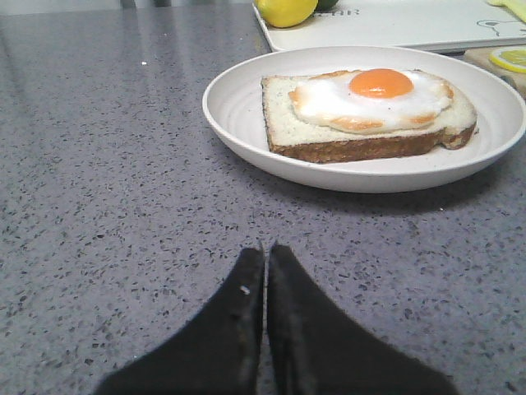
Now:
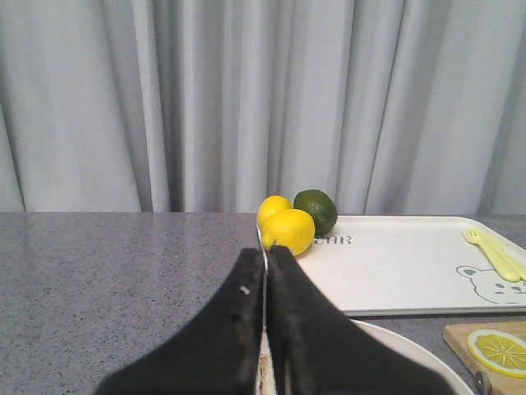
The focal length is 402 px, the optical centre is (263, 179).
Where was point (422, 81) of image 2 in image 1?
out of view
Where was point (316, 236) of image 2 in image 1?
[318, 10]
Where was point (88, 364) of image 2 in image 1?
[78, 105]
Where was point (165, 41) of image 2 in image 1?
out of view
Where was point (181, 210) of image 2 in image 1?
[167, 5]
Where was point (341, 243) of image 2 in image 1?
[348, 14]
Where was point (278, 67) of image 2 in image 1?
out of view
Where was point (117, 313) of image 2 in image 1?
[105, 73]
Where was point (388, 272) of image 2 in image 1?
[401, 30]
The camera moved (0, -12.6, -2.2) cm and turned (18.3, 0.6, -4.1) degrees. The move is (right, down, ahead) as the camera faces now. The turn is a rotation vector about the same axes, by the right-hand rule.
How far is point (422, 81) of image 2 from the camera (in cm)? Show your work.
Same point in image 1: out of view, so can't triangulate
Estimated depth ≈ 72.7 cm
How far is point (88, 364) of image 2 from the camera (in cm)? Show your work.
Same point in image 1: (78, 105)
Lens distortion: small
With the camera's turn undone = (78, 105) rotated by (-18.3, -0.6, 4.1) degrees = (76, 221)
Parallax in y = 221 − 364 = -143 px
Pixels from centre = 221 − 179 = 42 px
Depth = (focal length × move down − pixels from centre × move ahead) / parallax = (402 × (-12.6) − 42 × (-2.2)) / (-143) = (-5065.2 − (-92.4)) / (-143) = -4972.8 / (-143) = 34.8 cm
